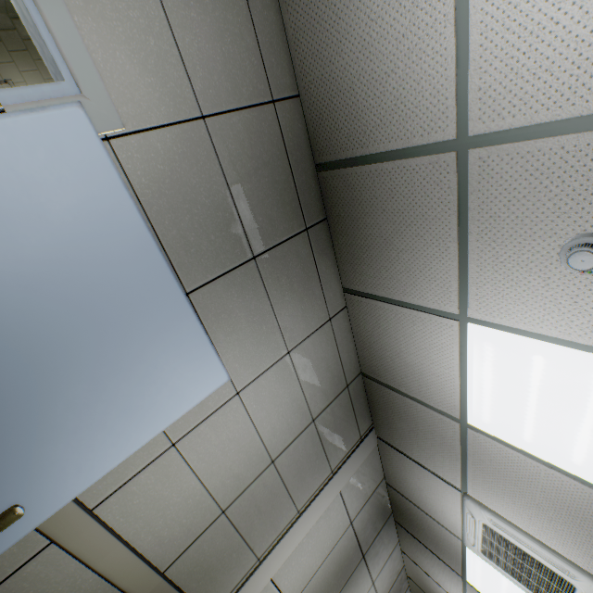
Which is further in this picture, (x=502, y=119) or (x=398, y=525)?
(x=398, y=525)

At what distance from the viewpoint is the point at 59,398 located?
124 cm

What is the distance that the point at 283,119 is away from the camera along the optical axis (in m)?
1.87

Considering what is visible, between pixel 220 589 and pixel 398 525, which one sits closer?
pixel 220 589

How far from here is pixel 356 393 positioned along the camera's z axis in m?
3.06

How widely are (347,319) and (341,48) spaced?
75.5 inches

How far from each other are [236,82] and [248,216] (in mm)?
716

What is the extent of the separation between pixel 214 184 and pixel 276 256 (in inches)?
24.0

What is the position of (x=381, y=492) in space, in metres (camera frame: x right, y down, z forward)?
(1.14, 2.63, 3.97)

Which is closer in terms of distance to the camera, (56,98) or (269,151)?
(56,98)

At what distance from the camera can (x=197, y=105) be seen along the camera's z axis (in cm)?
153

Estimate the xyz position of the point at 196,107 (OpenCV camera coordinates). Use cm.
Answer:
(-51, -98, 153)

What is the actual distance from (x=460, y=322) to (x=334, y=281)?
99cm

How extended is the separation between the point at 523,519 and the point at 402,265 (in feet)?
7.51

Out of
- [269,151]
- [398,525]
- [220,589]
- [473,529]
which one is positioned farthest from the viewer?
[398,525]

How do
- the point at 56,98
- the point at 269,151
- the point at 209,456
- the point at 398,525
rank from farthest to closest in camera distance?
the point at 398,525 → the point at 209,456 → the point at 269,151 → the point at 56,98

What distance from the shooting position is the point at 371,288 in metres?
2.30

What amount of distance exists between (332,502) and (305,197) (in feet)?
10.3

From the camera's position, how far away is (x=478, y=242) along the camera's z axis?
1542 millimetres

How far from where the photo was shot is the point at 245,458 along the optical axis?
2.24 metres

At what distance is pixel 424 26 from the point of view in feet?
4.13

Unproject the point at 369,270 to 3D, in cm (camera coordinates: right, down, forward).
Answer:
(54, -20, 221)

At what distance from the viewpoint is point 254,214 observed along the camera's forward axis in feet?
6.14
